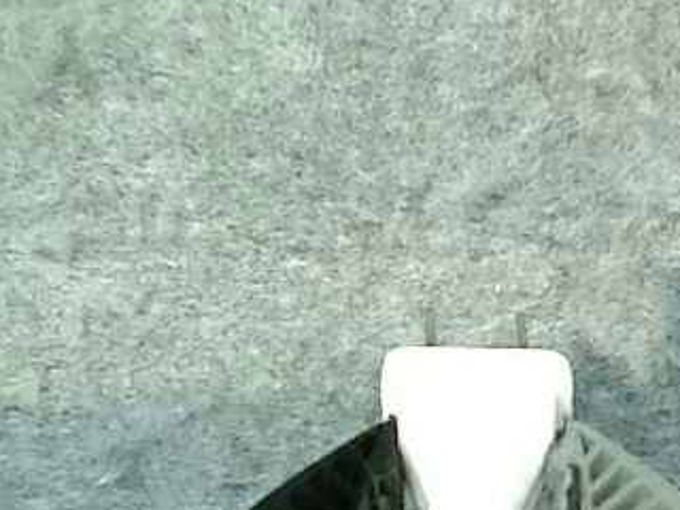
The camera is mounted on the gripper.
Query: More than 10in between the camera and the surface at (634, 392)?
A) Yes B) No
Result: B)
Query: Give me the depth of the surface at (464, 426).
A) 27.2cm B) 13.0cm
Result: B)
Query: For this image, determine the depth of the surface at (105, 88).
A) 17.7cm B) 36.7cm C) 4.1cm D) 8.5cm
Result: A)
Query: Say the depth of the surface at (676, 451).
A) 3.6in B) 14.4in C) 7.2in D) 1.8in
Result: C)
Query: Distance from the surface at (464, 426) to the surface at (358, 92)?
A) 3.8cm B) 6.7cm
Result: B)
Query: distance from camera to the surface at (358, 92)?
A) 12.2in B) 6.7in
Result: B)
